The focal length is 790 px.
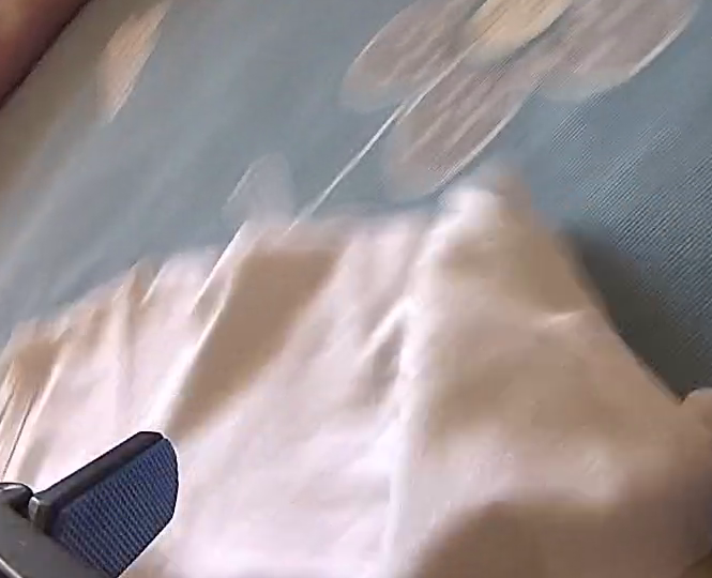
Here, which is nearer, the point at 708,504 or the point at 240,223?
the point at 708,504

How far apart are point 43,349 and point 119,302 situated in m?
0.07

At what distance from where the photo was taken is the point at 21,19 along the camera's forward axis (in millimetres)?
773

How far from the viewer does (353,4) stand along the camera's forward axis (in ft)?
1.23

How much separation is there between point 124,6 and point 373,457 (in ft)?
1.85

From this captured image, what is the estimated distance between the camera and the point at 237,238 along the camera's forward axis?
0.34 m

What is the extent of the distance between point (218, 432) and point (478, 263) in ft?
0.46

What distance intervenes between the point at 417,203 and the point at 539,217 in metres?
0.06

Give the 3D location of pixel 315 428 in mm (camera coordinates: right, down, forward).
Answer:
(-13, 44, 252)

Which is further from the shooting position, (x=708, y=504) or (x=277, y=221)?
(x=277, y=221)

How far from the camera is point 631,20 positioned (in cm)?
24.3

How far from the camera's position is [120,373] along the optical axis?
0.34m

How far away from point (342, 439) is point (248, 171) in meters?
0.17

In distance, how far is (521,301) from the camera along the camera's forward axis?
166 millimetres

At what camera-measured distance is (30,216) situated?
1.797 ft

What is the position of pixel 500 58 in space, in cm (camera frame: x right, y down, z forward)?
(5.3, -8.6, 28.4)

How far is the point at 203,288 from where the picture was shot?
0.33 meters

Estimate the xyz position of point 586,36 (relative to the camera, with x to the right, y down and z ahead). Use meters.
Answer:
(0.078, -0.087, 0.256)

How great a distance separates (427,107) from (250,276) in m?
0.09

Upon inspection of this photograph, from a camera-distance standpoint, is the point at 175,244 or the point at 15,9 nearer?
the point at 175,244

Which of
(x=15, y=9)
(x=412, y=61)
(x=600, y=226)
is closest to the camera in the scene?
(x=600, y=226)

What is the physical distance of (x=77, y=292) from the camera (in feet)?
1.42

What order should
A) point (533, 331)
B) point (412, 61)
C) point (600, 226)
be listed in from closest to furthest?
point (533, 331), point (600, 226), point (412, 61)
